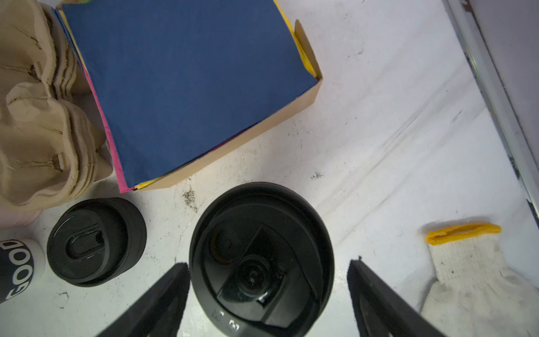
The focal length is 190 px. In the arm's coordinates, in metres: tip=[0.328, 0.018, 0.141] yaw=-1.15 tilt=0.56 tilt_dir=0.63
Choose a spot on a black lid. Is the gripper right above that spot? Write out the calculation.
Black lid: pixel (96, 243)
Going straight down, the gripper lands at: (268, 268)
Gap right in the picture ≈ -0.197 m
Gap up in the picture ≈ -0.021 m (as if seen from straight overhead; perspective puts the point's pixel above the landing spot)
Picture right, in the arm's axes = (cos(yaw), sin(yaw)) = (cos(-1.15), sin(-1.15)) = (0.408, -0.913)
Picture up, in the arm's axes = (-sin(yaw), cos(yaw)) = (0.913, 0.408)
Move = gap right × picture right + gap up × picture up = -0.197 × (0.408, -0.913) + (-0.021) × (0.913, 0.408) = (-0.100, 0.171) m
Target = tip + move = (0.328, 0.018) + (-0.100, 0.171) = (0.228, 0.189) m
Distance to move = √((-0.100)² + 0.171²) = 0.198 m
Lined up (within 0.02 m)? 0.198 ≥ 0.02, so no
